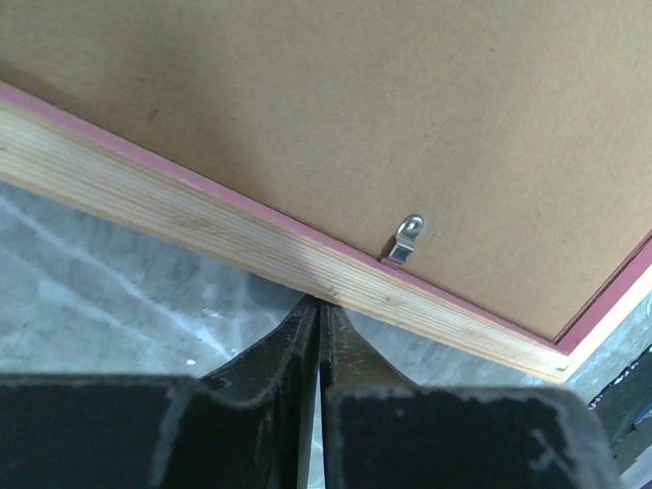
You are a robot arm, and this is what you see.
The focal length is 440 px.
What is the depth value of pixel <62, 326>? 12.6 centimetres
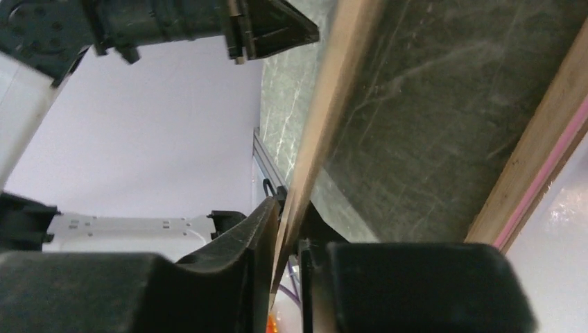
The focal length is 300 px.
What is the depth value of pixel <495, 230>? 17.3 centimetres
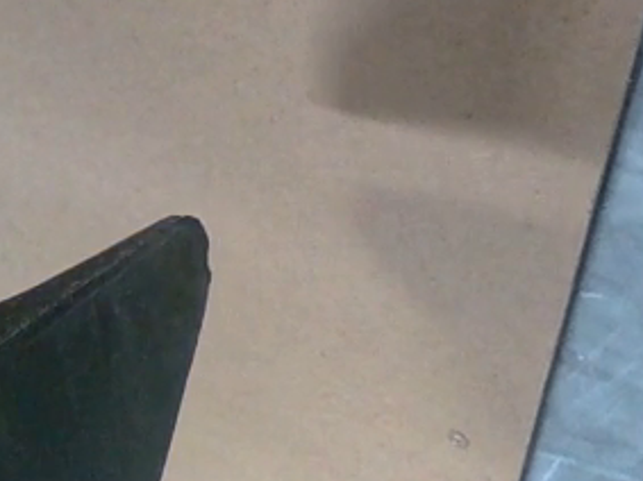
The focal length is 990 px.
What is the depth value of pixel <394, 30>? 15.3 centimetres
